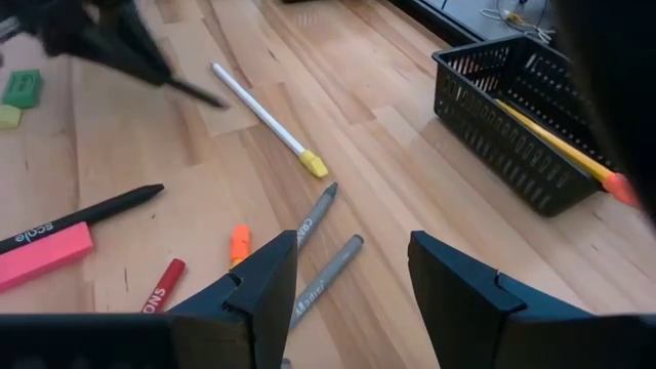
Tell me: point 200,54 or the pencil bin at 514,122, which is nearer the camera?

pencil bin at 514,122

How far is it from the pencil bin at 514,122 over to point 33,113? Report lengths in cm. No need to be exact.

36

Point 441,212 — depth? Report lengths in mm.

231

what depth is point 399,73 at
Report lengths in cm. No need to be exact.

34

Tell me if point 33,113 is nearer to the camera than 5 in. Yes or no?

no

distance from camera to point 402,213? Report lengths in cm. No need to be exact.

23

